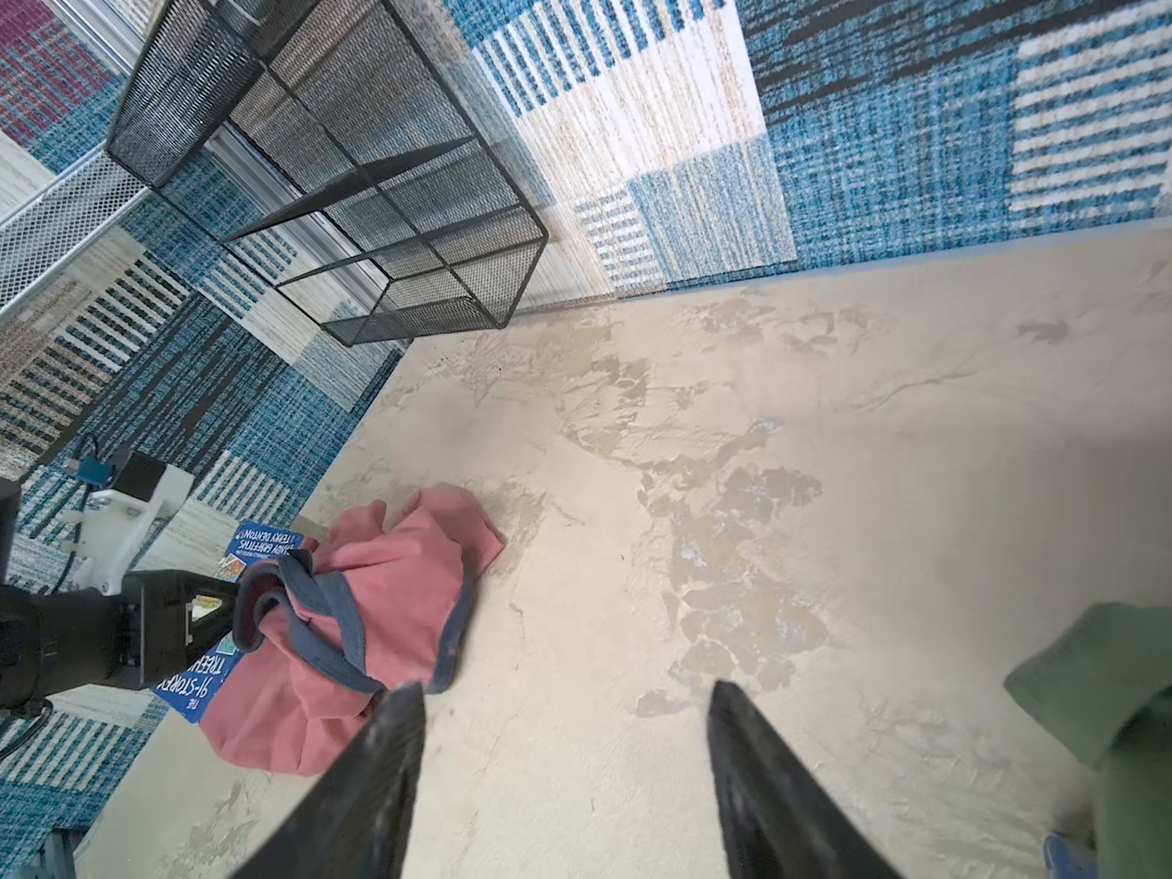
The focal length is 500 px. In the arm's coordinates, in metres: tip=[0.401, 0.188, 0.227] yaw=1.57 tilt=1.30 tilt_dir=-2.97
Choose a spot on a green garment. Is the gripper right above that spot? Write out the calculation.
Green garment: at (1151, 688)
Where the gripper would land: (802, 850)
Error right in the image ≈ 0.112 m
Error up in the image ≈ 0.012 m
Image right, in the arm's axes = (cos(yaw), sin(yaw)) = (cos(1.57), sin(1.57)) = (0.001, 1.000)
Image up, in the arm's axes = (-sin(yaw), cos(yaw)) = (-1.000, 0.001)
Move = error right × image right + error up × image up = 0.112 × (0.001, 1.000) + 0.012 × (-1.000, 0.001) = (-0.012, 0.112) m
New position = tip + move = (0.401, 0.188) + (-0.012, 0.112) = (0.389, 0.300) m
Distance to move = √((-0.012)² + 0.112²) = 0.113 m
Lined up (within 0.02 m)? 0.113 ≥ 0.02, so no
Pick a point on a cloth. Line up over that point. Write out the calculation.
Cloth: at (350, 614)
Where the gripper would land: (802, 850)
Error right in the image ≈ -0.250 m
Error up in the image ≈ 0.134 m
Image right, in the arm's axes = (cos(yaw), sin(yaw)) = (cos(1.57), sin(1.57)) = (0.001, 1.000)
Image up, in the arm's axes = (-sin(yaw), cos(yaw)) = (-1.000, 0.001)
Move = error right × image right + error up × image up = -0.250 × (0.001, 1.000) + 0.134 × (-1.000, 0.001) = (-0.134, -0.250) m
New position = tip + move = (0.401, 0.188) + (-0.134, -0.250) = (0.267, -0.062) m
Distance to move = √((-0.134)² + (-0.250)²) = 0.284 m
Lined up already (within 0.02 m)? 0.284 ≥ 0.02, so no
